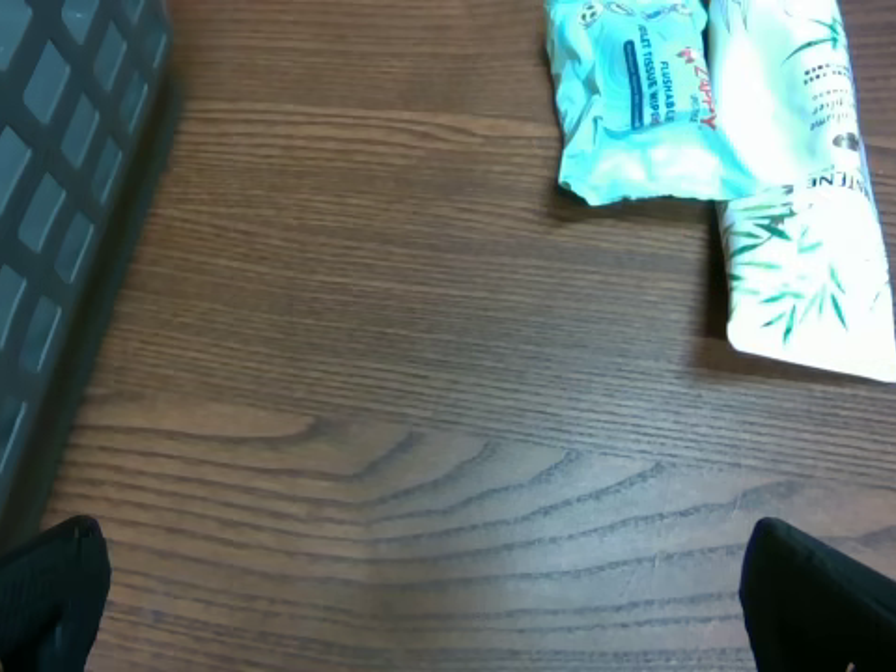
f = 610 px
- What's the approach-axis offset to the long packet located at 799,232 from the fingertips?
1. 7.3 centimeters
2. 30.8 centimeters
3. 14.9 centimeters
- 3. 14.9 centimeters
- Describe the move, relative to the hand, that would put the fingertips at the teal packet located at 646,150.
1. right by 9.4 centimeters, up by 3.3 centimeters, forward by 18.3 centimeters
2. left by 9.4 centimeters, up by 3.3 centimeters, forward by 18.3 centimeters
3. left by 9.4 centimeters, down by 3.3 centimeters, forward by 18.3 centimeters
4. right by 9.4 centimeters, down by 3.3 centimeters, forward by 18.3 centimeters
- 1. right by 9.4 centimeters, up by 3.3 centimeters, forward by 18.3 centimeters
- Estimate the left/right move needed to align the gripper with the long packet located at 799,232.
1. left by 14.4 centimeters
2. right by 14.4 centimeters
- 2. right by 14.4 centimeters
